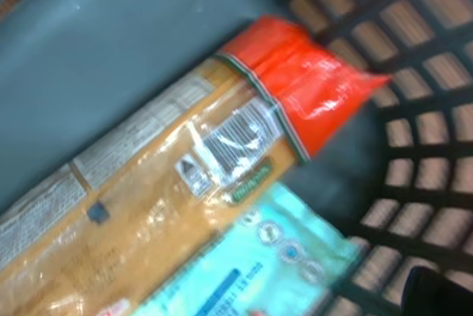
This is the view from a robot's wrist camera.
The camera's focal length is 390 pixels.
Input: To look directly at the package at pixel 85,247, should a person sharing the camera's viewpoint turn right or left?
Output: left
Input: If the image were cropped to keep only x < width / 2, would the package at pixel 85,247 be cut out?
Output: no
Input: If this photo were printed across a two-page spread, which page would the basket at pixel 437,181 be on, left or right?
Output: right
